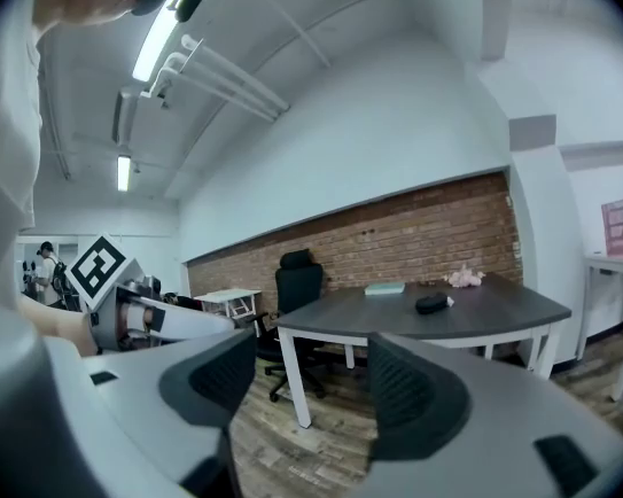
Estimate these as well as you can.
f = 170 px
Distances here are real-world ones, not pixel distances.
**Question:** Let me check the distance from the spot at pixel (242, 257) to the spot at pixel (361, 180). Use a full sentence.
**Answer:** The straight-line distance between the spot at pixel (242, 257) and the spot at pixel (361, 180) is 1.83 m.

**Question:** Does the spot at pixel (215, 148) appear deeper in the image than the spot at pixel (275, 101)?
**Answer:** Yes.

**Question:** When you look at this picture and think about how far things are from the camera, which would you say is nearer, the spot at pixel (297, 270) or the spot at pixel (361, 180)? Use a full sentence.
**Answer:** Comparing how far the spot at pixel (297, 270) and the spot at pixel (361, 180) are from the camera, the nearer is the spot at pixel (361, 180).

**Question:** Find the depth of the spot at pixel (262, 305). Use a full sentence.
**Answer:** Judging by eye, the spot at pixel (262, 305) is 2.09 m from the camera.

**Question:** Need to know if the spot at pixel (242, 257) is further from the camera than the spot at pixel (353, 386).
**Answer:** Yes.

